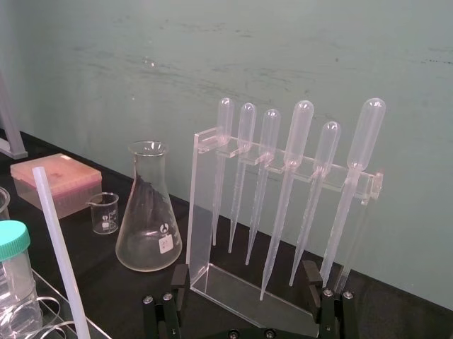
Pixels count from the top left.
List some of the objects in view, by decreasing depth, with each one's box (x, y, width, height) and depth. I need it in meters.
1. pink plastic box: [11, 153, 91, 65]; 0.424 m
2. small glass beaker: [87, 192, 32, 42]; 0.386 m
3. glass conical flask: [115, 141, 67, 131]; 0.333 m
4. clear acrylic rack: [186, 128, 197, 207]; 0.333 m
5. small glass beaker: [0, 187, 10, 34]; 0.255 m
6. clear plastic pipette: [212, 97, 22, 149]; 0.244 m
7. clear plastic pipette: [228, 103, 28, 150]; 0.231 m
8. clear plastic pipette: [246, 109, 34, 156]; 0.221 m
9. clear plastic pipette: [260, 100, 54, 200]; 0.202 m
10. clear plastic pipette: [289, 121, 51, 165]; 0.201 m
11. clear plastic pipette: [320, 98, 66, 189]; 0.193 m
12. white plastic rod: [33, 167, 57, 172]; 0.146 m

